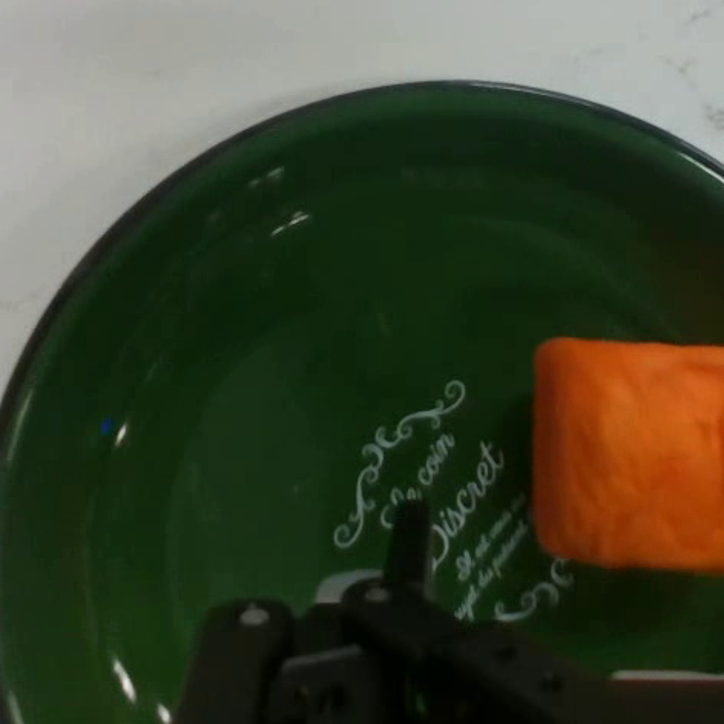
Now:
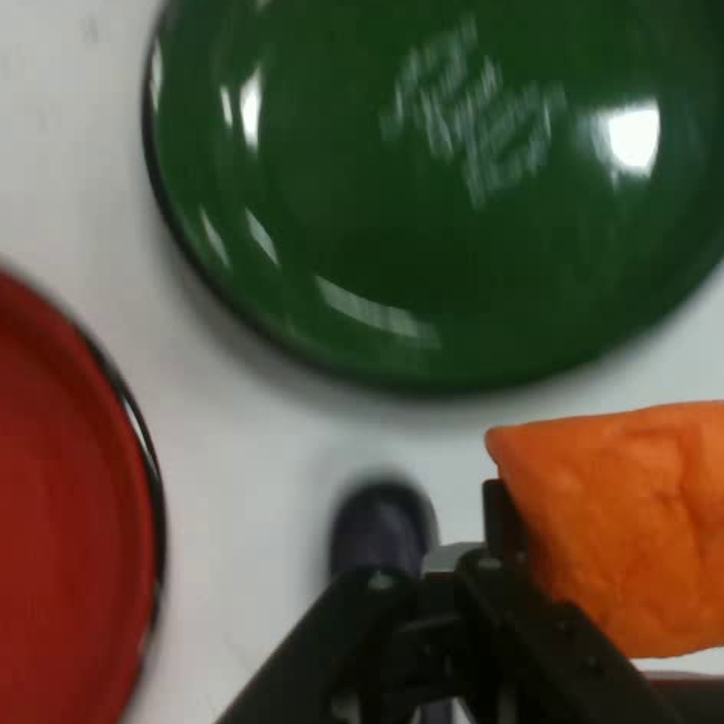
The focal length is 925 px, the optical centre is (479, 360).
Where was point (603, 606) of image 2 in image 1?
moved
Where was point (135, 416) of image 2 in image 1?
out of view
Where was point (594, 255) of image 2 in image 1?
out of view
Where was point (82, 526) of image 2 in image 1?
out of view
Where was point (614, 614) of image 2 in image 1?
moved
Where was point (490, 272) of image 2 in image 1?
out of view
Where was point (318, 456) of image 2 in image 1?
out of view
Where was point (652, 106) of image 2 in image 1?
out of view
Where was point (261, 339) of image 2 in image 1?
out of view
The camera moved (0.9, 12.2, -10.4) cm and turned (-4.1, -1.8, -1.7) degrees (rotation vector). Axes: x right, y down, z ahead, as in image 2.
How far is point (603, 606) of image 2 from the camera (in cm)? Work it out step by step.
Same point in image 1: it moved, so can't triangulate
Estimated depth: about 14.7 cm
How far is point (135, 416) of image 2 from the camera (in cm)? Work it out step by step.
Same point in image 1: out of view, so can't triangulate
Estimated depth: about 32.6 cm
